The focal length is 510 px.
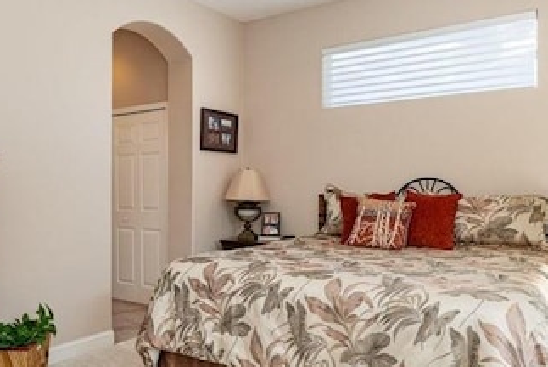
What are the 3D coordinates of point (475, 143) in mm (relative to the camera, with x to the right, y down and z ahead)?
(1501, -301, 3873)

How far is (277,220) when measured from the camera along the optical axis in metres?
4.76

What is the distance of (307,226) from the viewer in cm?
469

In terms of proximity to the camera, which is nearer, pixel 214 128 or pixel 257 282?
pixel 257 282

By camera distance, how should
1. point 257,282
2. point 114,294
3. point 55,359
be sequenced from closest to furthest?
point 257,282 < point 55,359 < point 114,294

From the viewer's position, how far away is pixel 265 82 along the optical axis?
4939 millimetres

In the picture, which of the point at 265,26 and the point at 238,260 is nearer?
the point at 238,260

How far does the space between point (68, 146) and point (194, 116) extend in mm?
1308

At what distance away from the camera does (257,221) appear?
4963 millimetres

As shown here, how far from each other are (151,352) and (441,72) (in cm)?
296

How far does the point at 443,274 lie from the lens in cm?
243

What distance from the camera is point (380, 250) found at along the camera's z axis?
3256mm

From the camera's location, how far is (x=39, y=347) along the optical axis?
9.28ft

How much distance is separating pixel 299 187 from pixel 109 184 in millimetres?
1755

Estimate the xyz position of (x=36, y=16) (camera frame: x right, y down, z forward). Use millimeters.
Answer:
(-1540, -1084, 3224)

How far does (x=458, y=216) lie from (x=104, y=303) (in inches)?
102

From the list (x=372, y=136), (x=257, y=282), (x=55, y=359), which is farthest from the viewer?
(x=372, y=136)

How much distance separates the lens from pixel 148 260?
16.1 feet

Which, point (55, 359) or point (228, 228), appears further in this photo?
point (228, 228)

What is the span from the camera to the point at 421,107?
4.11 metres

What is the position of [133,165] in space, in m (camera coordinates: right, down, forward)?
(-1.41, -0.18, 5.05)

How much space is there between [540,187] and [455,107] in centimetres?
83

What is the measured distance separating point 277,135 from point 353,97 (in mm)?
820
